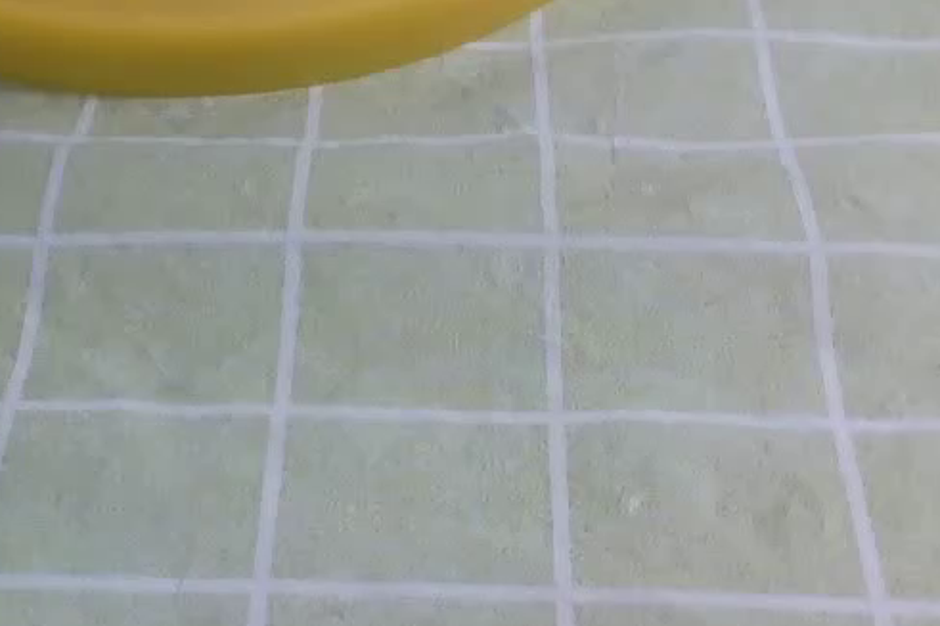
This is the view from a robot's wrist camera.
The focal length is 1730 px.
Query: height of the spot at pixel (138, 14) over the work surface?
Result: Its height is 0.015 m.
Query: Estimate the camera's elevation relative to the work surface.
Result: It's 0.218 m up.
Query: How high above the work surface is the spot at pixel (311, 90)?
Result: Its height is 0.000 m.
